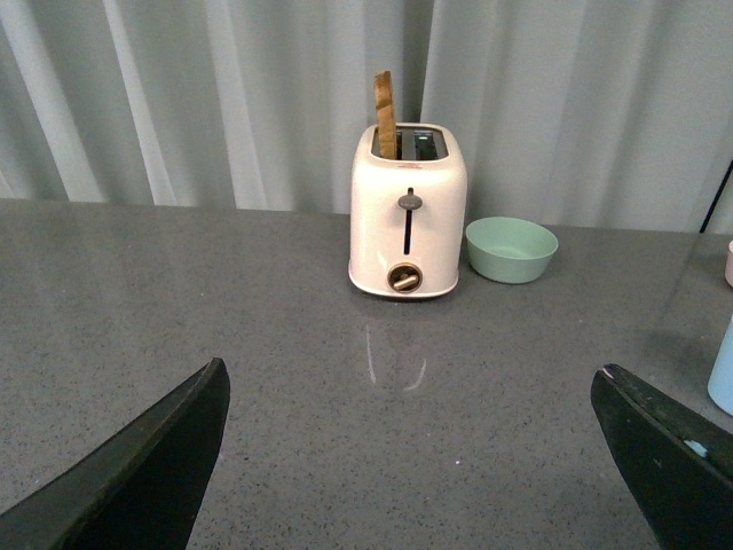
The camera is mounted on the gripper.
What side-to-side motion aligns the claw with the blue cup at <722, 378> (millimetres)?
Centering the tool tip on the blue cup at <722, 378> calls for a sideways translation of 316 mm right.
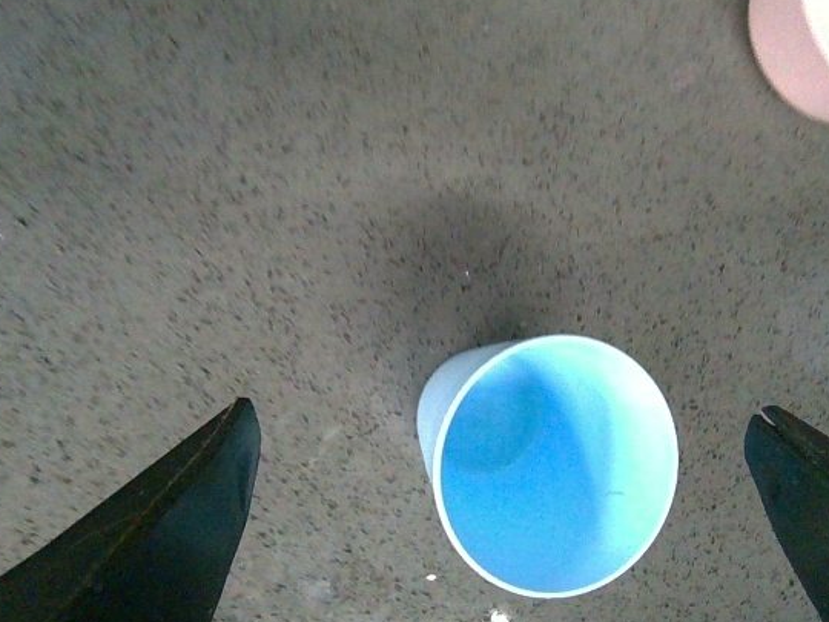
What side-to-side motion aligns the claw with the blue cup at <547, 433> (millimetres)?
Centering the tool tip on the blue cup at <547, 433> calls for a sideways translation of 32 mm right.
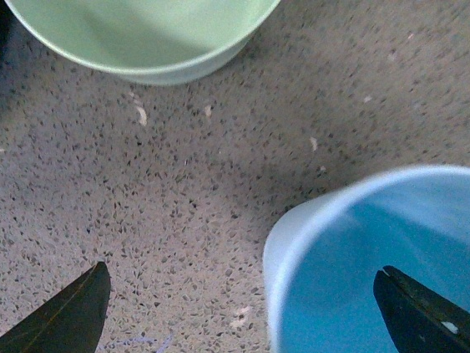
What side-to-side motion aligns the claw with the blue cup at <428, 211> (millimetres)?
Centering the tool tip on the blue cup at <428, 211> calls for a sideways translation of 64 mm right.
